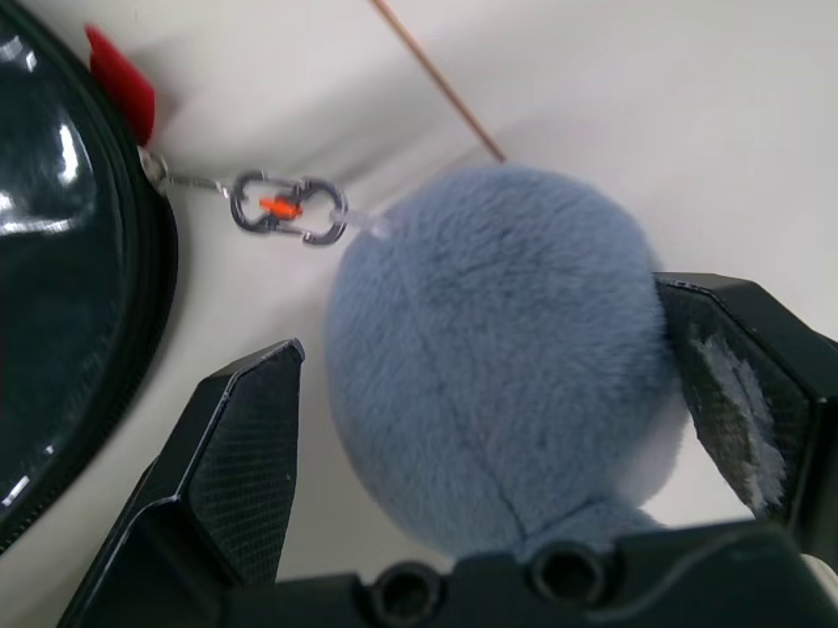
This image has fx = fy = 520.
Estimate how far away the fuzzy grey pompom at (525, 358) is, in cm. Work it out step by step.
Actual span ≈ 5.9 cm
Endpoints: (329, 387), (664, 339)
Span in the image = sqrt((664 - 329)^2 + (387 - 339)^2) = 338 px
Distance = focal length * actual span / span in the image = 520 * 5.9 / 338 = 9.1 cm
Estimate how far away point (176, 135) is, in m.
0.138
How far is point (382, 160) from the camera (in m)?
0.154
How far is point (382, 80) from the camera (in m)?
0.162
